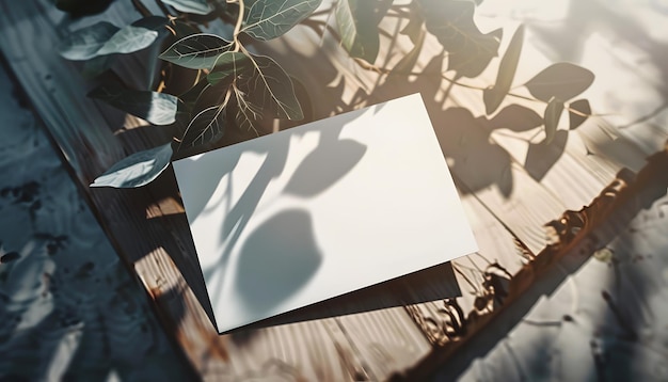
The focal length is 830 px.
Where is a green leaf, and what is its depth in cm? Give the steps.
Location: (140, 104)
Edges: (91, 92), (175, 112)
Apparent size = sqrt((175 - 91)^2 + (112 - 92)^2) = 86 px
Real size ≈ 5.9 cm
Distance = focal length * real size / apparent size = 830 * 5.9 / 86 = 56.9 cm
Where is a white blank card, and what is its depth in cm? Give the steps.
Location: (320, 211)
Edges: (196, 245), (448, 175)
Apparent size = sqrt((448 - 196)^2 + (245 - 175)^2) = 262 px
Real size ≈ 17.5 cm
Distance = focal length * real size / apparent size = 830 * 17.5 / 262 = 55.4 cm
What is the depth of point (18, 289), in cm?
58.0
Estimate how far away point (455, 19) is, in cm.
55.9
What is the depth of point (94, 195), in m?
0.58
